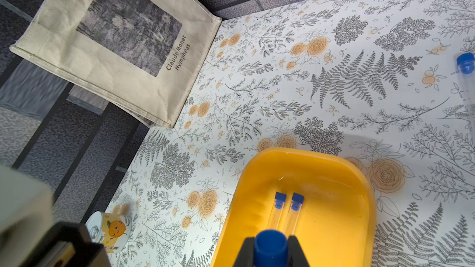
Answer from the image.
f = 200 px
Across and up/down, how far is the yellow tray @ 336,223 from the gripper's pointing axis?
Right 82 mm, down 116 mm
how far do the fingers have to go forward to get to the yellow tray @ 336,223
114 mm
